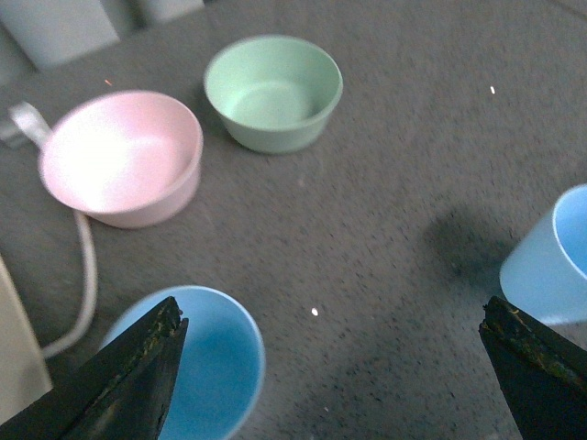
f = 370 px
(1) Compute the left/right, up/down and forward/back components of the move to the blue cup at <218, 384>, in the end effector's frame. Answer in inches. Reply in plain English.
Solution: Using the gripper's own axes, the move from the fingertips to the blue cup at <218, 384> is 2 in to the left, 6 in down and 3 in forward.
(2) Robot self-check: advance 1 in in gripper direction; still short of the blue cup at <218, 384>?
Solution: yes
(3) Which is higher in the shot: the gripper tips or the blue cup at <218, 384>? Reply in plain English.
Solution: In the shot, the gripper tips appear higher than the blue cup at <218, 384>.
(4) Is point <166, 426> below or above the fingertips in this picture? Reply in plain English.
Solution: In the picture, point <166, 426> is below the fingertips.
